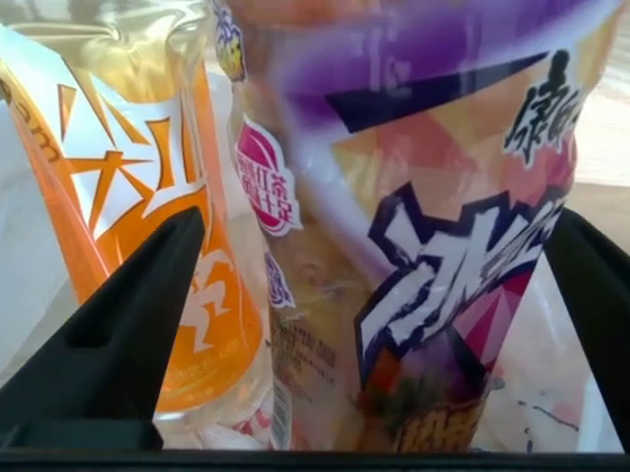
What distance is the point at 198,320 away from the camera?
0.140m

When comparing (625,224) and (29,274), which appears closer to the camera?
(29,274)

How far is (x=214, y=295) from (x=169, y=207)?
36 millimetres

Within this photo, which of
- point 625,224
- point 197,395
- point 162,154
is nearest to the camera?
point 162,154

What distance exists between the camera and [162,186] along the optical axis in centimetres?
11.3

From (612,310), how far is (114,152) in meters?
0.115

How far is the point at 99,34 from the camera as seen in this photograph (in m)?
0.091

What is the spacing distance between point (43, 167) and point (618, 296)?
5.18 inches

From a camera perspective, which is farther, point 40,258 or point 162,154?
point 40,258

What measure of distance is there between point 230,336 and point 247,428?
4.1 cm

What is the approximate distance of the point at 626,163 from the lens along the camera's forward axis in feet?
1.117

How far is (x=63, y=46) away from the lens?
90mm

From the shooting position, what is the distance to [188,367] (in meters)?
0.146

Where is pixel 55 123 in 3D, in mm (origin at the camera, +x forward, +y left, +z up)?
(97, 56, 24)

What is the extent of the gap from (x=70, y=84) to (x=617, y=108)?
37.3 cm

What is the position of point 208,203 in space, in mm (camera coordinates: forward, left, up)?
(126, 30, 9)

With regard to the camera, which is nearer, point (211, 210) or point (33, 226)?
point (211, 210)

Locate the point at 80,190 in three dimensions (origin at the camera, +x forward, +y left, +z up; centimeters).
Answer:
(10.7, 5.6, 1.1)

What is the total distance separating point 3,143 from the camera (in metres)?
0.153

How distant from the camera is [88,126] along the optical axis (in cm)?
9.8

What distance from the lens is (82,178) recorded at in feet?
0.345

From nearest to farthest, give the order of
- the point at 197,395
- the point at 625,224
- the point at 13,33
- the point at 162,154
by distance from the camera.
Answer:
the point at 13,33, the point at 162,154, the point at 197,395, the point at 625,224
